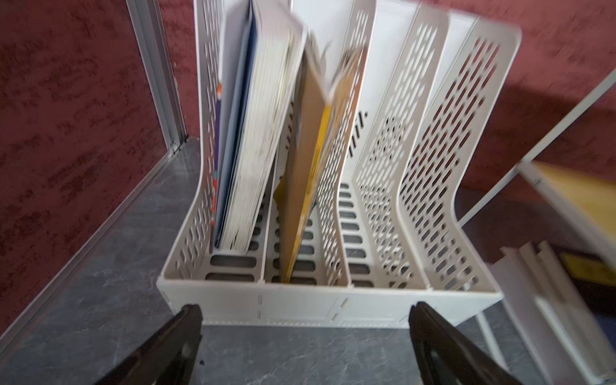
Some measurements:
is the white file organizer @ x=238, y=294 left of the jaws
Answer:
yes
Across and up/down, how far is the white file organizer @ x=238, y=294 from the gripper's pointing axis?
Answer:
The gripper should go 2 inches to the left and 3 inches down.
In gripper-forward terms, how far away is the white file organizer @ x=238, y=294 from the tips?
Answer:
That'd be 3 inches.
